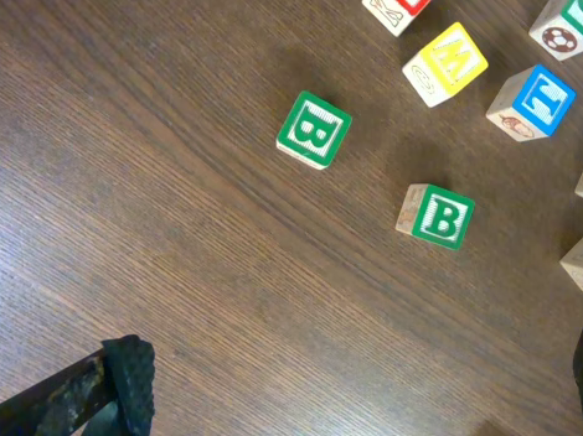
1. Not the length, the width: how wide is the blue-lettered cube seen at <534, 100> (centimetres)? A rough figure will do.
4 centimetres
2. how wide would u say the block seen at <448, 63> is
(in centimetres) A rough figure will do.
4 centimetres
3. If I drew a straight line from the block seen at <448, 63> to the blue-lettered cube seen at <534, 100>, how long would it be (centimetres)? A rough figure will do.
5 centimetres
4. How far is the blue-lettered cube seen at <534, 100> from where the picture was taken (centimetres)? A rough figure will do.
23 centimetres
